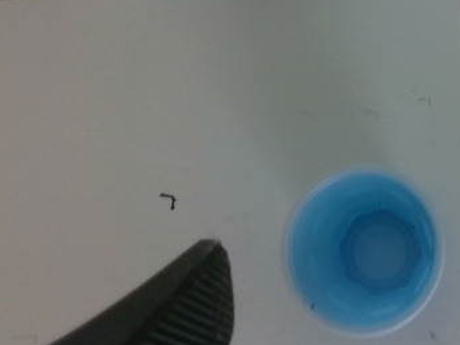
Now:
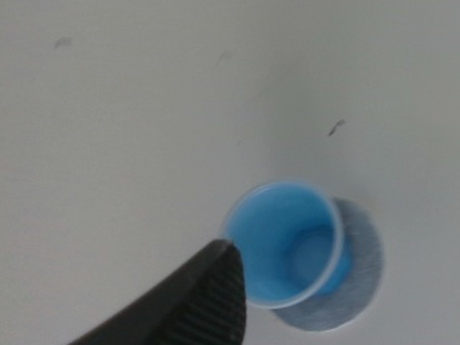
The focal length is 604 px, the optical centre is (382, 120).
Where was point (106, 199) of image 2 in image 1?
out of view
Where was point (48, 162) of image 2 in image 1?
out of view
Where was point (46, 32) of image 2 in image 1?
out of view
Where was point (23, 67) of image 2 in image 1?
out of view
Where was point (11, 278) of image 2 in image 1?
out of view
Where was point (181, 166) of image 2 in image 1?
out of view
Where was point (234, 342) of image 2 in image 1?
on the gripper
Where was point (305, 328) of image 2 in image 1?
out of view
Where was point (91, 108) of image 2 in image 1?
out of view
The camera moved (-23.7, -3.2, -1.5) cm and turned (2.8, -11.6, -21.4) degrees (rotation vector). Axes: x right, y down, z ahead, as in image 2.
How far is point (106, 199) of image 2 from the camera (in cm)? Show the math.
Match in image 1: out of view, so can't triangulate
Estimated depth: about 45.2 cm
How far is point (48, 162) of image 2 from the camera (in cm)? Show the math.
Match in image 1: out of view, so can't triangulate
Estimated depth: about 47.3 cm
